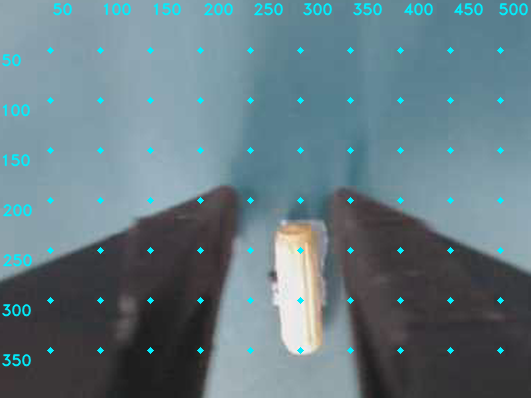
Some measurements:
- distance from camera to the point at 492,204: 14.8 cm.
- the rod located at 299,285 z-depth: 14.3 cm.
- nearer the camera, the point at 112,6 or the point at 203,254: The point at 203,254.
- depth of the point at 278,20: 14.0 cm.
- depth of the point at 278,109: 14.4 cm.
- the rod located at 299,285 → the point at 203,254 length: 2.8 cm.
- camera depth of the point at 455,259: 10.8 cm.
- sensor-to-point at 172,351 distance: 10.3 cm.
